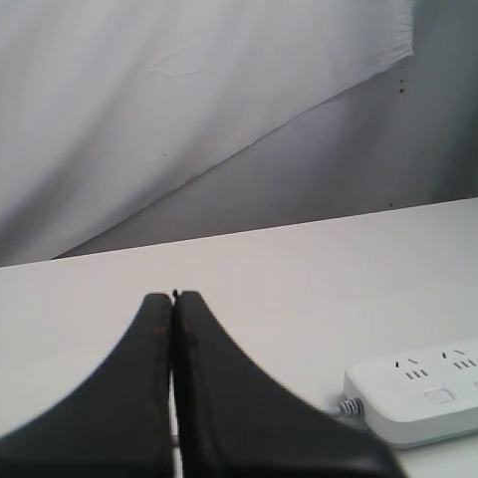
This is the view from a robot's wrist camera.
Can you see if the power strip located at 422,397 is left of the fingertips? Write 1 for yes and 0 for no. 0
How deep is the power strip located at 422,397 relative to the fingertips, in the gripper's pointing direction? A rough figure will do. Approximately 19 centimetres
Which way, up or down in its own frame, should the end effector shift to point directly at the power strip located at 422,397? Down
